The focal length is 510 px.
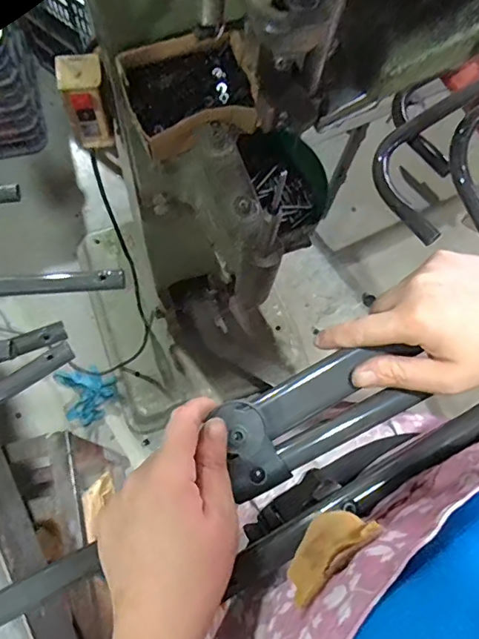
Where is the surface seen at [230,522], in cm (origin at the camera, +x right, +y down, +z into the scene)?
(-0.5, 11.1, 27.8)

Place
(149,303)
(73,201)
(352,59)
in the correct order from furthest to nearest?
(73,201), (149,303), (352,59)

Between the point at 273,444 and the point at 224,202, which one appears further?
the point at 224,202

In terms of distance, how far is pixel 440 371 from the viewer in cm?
30.8

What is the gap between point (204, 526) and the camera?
0.878 feet

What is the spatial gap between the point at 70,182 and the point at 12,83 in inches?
14.99

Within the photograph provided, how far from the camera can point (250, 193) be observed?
515 millimetres

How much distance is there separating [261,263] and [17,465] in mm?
394

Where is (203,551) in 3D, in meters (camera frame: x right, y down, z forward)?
(-0.019, 0.120, 0.263)

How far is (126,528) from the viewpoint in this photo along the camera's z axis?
0.896 ft

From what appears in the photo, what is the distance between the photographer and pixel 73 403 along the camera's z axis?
130.2 centimetres

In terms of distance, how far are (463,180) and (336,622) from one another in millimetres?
466

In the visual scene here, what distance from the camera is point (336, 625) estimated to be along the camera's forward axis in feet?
0.59

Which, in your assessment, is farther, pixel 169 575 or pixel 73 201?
pixel 73 201

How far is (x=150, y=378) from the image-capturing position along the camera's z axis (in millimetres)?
1251

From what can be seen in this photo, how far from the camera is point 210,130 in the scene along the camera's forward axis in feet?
1.64

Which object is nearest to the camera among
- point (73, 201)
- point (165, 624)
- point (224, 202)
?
point (165, 624)

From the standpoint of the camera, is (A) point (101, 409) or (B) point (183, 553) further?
(A) point (101, 409)

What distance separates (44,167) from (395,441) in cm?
154.2

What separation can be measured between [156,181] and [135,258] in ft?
1.72

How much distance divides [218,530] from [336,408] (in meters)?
0.11

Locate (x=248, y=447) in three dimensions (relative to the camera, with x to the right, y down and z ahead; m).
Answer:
(0.005, 0.080, 0.319)

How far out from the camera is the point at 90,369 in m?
1.33
